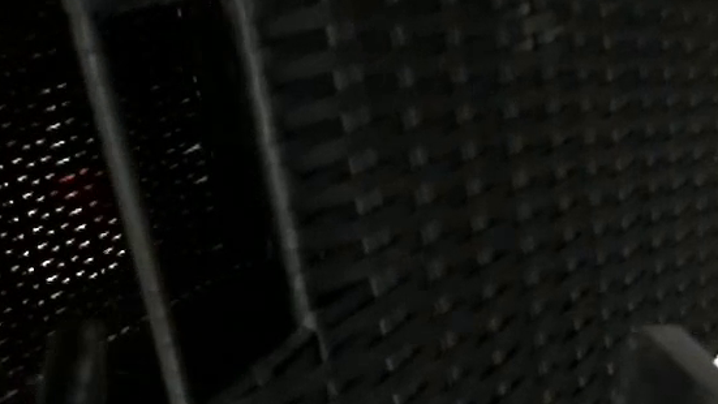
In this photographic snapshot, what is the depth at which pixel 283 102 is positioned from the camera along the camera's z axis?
0.690ft

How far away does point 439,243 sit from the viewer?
261 mm

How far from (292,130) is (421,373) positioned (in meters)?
0.082

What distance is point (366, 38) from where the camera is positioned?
0.231 m

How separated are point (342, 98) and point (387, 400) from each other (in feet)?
0.258

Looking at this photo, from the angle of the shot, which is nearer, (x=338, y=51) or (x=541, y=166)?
(x=338, y=51)

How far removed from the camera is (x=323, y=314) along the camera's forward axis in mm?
225

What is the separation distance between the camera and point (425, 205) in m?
0.255

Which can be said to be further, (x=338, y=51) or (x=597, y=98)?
(x=597, y=98)

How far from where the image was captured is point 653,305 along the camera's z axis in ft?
1.213

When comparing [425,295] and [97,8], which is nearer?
[97,8]

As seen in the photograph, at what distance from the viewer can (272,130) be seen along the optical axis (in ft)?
0.681

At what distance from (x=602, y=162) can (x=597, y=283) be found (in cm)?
4.0

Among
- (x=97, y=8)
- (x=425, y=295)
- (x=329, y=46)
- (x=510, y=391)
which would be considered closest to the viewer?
(x=97, y=8)

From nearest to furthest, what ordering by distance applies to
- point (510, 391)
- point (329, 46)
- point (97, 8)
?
point (97, 8) < point (329, 46) < point (510, 391)

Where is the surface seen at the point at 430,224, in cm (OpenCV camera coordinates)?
(1.8, 0.6, 25.8)

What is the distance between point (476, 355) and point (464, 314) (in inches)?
0.56

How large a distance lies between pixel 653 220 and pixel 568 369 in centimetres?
7.2

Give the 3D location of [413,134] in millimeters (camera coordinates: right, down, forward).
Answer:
(13, -17, 249)

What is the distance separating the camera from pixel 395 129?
9.55 inches

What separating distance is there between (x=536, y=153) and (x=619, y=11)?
2.57 inches

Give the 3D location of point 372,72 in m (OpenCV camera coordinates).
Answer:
(0.002, -0.031, 0.234)

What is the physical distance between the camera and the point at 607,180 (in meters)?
0.336
